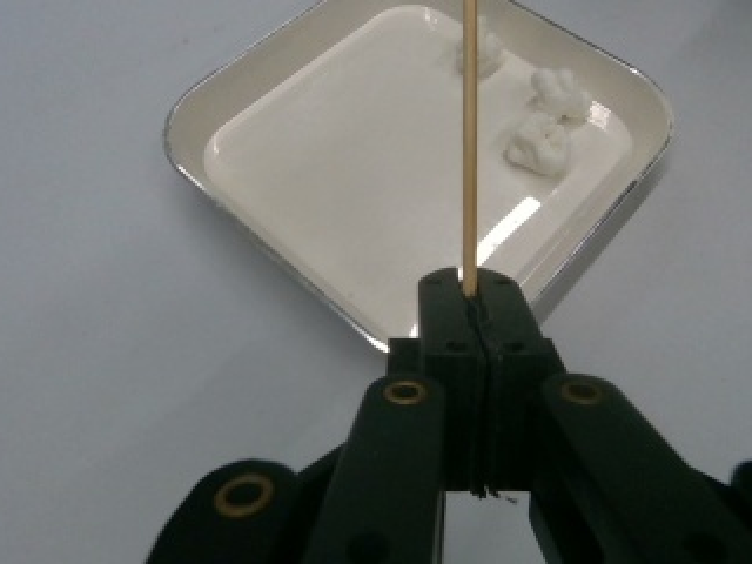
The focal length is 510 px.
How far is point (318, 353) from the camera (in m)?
0.17
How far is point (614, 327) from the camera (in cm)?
17.3
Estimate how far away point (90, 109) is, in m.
0.21
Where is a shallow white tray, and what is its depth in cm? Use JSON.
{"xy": [313, 135], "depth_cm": 20.7}
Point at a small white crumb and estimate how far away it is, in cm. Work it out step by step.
Location: (536, 151)
Edges: (515, 133), (568, 153)
Size in the image = √((568 - 515)² + (153 - 133)²) = 57 px
Real size ≈ 2.1 cm
Depth = focal length · real size / size in the image = 510 · 2.1 / 57 = 18.8 cm
